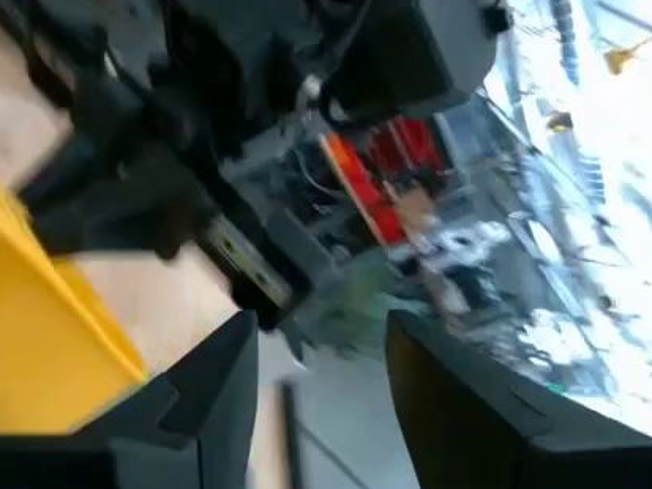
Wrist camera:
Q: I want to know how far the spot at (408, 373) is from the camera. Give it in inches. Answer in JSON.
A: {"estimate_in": 3.6}
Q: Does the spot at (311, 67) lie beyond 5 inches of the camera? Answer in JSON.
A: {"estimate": true}
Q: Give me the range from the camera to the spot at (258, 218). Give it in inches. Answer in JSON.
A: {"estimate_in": 8.0}
